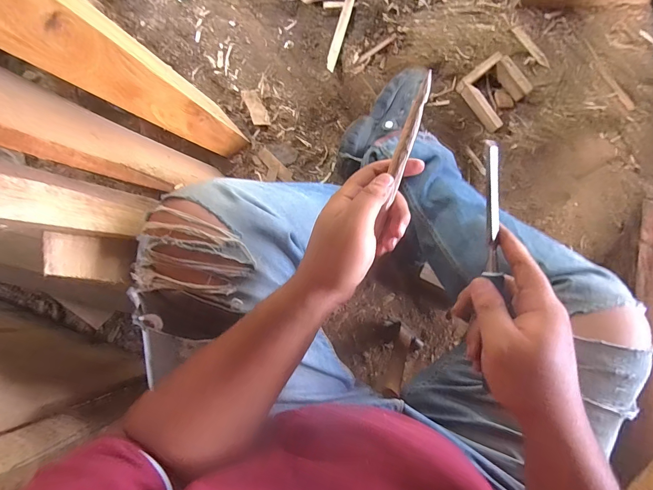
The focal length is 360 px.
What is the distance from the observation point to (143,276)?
0.38 meters

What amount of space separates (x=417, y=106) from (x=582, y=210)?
72.2 cm

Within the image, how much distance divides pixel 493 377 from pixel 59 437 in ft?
1.39

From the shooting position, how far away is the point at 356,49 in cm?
86.6

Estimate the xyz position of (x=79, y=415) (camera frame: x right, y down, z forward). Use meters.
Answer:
(-0.284, 0.196, 0.414)

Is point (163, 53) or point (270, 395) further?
point (163, 53)

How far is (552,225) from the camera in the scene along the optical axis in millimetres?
824

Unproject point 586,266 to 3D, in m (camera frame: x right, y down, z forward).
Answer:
(0.356, 0.030, 0.492)

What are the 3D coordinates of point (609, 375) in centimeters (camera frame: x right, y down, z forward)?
(32.9, 15.2, 41.9)

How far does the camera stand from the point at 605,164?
83.4cm

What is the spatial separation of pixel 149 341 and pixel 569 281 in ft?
1.72

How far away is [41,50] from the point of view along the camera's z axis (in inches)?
13.23

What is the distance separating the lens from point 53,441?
0.36 metres

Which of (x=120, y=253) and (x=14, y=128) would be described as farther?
(x=120, y=253)

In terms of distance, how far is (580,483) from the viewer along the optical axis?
0.27 m

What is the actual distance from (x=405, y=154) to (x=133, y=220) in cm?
32.1

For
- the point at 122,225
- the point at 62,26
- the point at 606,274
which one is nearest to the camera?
the point at 62,26

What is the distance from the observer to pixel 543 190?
2.749ft

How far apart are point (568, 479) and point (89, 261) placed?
48.6 cm

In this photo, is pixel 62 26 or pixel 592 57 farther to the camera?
pixel 592 57

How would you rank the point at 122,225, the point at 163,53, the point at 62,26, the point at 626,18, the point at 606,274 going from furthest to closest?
the point at 626,18 → the point at 163,53 → the point at 606,274 → the point at 122,225 → the point at 62,26

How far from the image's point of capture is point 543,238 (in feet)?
1.76

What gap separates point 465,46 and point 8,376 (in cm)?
108.0
